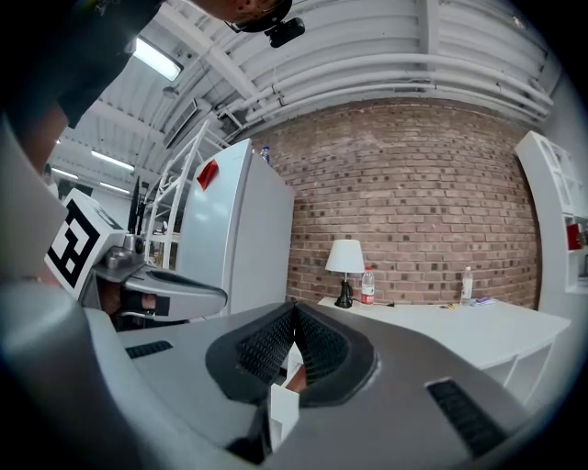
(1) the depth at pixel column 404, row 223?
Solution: 70.9 cm.
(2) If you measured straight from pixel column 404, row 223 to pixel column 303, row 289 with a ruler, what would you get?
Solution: 78.4 cm.
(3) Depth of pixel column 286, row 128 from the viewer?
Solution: 129.5 cm.
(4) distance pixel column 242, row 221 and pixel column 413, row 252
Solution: 93.3 cm.
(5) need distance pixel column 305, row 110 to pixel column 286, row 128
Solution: 29.3 cm.
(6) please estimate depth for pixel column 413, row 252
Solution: 66.1 cm.
